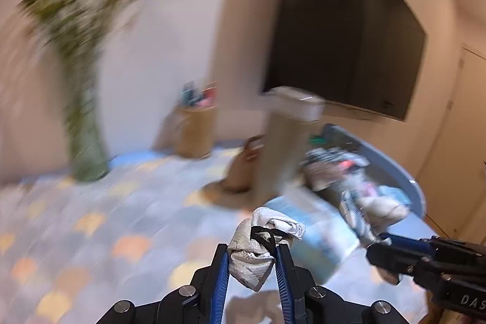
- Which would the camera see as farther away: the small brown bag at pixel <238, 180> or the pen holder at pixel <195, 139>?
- The pen holder
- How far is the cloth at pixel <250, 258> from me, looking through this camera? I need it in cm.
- 12.2 centimetres
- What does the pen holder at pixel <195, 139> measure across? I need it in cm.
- 7.4 centimetres
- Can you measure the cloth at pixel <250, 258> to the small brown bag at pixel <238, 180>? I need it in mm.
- 251 millimetres
